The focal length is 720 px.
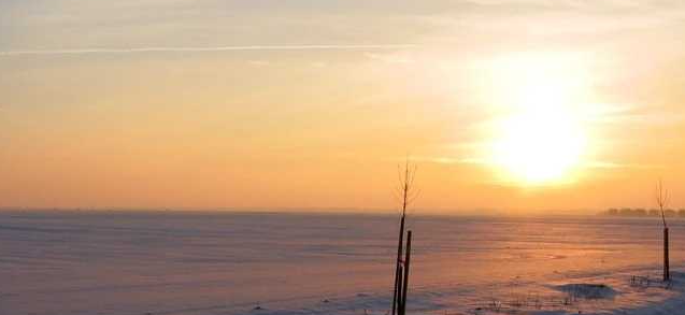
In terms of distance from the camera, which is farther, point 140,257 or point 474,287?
point 140,257

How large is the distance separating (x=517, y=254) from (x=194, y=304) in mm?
24859

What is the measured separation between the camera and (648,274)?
2543 centimetres

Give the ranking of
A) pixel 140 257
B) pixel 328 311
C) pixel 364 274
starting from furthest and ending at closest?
pixel 140 257 → pixel 364 274 → pixel 328 311

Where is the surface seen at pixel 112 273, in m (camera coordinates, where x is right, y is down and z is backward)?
(-8.20, 4.14, -25.23)

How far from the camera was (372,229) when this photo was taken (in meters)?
71.9

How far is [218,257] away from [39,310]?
16.8m

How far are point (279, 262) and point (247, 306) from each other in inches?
541

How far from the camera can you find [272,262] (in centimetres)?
3100

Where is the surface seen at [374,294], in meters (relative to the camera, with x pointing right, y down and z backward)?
(0.89, 3.81, -20.12)

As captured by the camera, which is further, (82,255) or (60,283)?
(82,255)

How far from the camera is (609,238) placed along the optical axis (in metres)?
59.6

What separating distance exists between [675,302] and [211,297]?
11784 millimetres

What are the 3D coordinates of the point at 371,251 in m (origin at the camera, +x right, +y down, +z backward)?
(1.57, 5.13, -39.41)

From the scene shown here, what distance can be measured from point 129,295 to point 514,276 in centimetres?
1358

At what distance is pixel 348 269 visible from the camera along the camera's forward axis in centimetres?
2848

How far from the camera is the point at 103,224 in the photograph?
254 feet

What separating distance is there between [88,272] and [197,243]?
18411mm

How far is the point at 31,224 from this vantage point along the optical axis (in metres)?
73.5

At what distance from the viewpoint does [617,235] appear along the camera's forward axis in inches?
2515

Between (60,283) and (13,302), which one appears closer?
(13,302)

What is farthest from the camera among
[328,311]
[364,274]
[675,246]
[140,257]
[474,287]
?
[675,246]

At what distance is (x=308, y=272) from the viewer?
26880 millimetres
